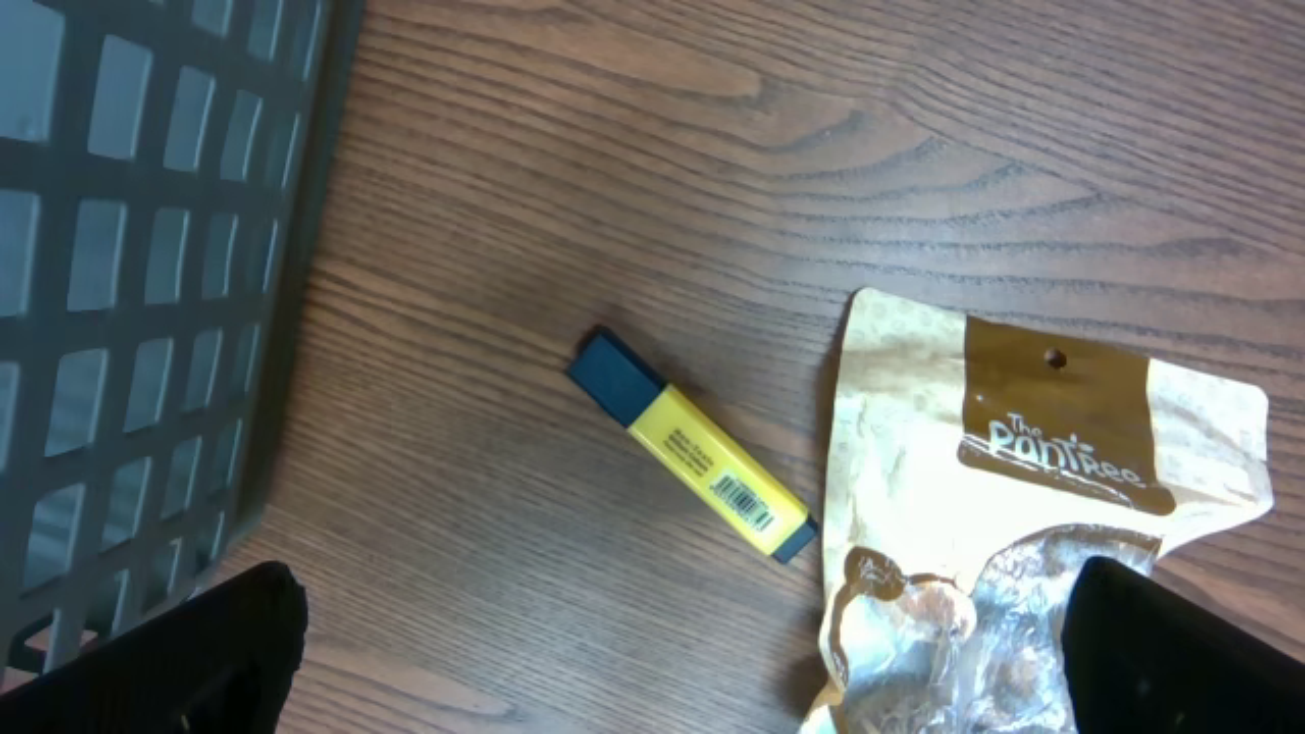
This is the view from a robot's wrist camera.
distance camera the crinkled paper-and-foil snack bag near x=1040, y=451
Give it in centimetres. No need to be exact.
Approximately 22 centimetres
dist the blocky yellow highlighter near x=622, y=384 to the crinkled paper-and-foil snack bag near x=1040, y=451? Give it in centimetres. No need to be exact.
Approximately 15 centimetres
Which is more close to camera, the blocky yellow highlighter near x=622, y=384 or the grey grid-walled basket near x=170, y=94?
The grey grid-walled basket
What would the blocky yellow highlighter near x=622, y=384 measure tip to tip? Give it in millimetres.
Approximately 114 millimetres
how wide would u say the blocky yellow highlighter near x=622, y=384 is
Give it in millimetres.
Approximately 24 millimetres
